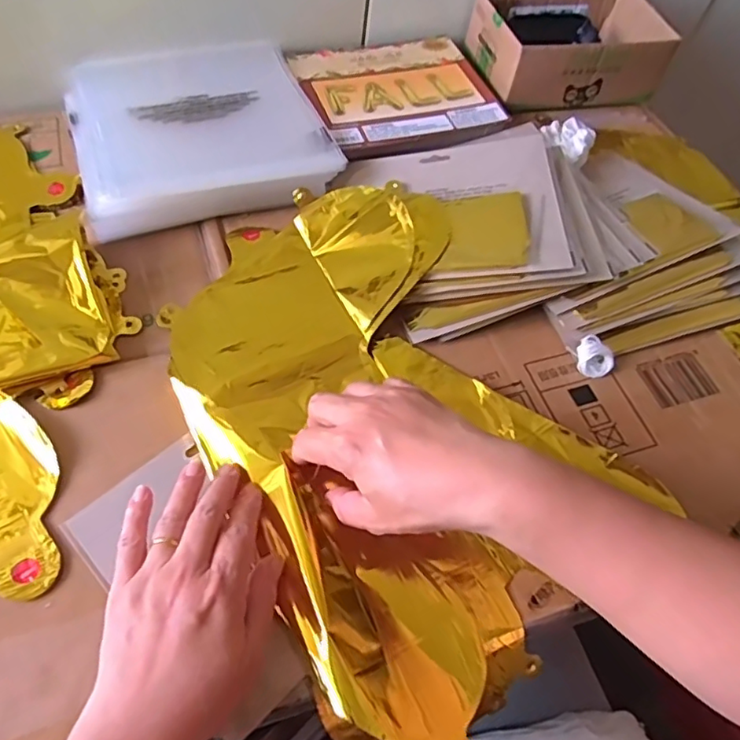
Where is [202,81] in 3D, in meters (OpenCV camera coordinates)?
(-0.172, -0.295, 0.596)

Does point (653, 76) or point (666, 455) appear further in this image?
point (653, 76)

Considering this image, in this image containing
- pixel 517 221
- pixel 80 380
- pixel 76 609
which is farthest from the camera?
pixel 517 221

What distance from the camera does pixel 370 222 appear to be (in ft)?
1.612

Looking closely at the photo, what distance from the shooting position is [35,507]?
1.205 ft

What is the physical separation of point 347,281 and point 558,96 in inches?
14.45

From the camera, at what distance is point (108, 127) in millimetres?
541

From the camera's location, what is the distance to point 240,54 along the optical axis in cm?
63.2

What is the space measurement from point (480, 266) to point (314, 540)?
250 mm

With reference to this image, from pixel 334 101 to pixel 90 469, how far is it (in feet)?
1.428

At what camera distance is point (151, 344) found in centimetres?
44.2

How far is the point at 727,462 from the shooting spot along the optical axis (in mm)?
460

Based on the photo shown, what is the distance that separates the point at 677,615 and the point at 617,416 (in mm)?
189

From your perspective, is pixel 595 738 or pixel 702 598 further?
pixel 595 738

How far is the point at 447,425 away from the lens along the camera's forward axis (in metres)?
0.336

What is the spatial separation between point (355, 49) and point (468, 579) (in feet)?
1.939

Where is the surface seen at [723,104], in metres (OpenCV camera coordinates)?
(0.750, -0.566, 1.317)

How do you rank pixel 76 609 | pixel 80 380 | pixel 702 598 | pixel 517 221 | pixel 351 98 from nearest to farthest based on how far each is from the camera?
pixel 702 598 < pixel 76 609 < pixel 80 380 < pixel 517 221 < pixel 351 98

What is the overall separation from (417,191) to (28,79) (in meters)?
0.452

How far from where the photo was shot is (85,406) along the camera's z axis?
40.8 cm

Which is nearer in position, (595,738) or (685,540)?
(685,540)

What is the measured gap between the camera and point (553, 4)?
0.714 metres

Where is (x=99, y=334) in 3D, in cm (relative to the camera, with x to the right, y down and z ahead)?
(-19.8, -2.6, 42.3)
